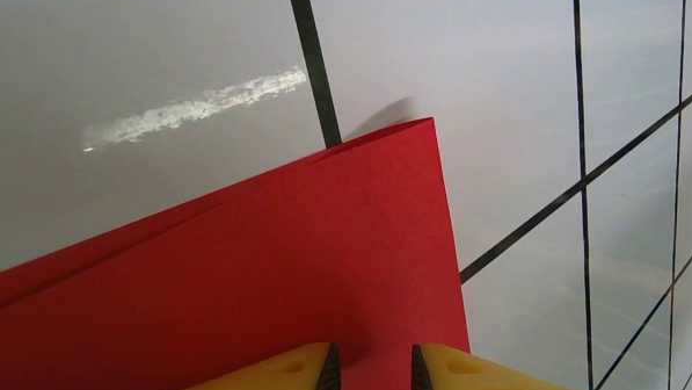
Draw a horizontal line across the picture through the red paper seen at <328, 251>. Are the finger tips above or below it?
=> below
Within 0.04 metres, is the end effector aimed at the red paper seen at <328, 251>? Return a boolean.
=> true
